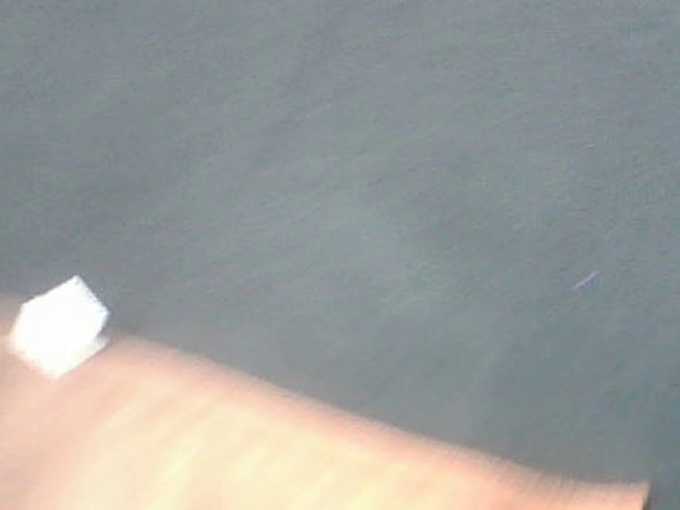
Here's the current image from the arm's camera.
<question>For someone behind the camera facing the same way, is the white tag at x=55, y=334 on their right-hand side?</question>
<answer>No.</answer>
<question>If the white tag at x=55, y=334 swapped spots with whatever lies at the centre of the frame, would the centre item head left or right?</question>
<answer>Left.</answer>
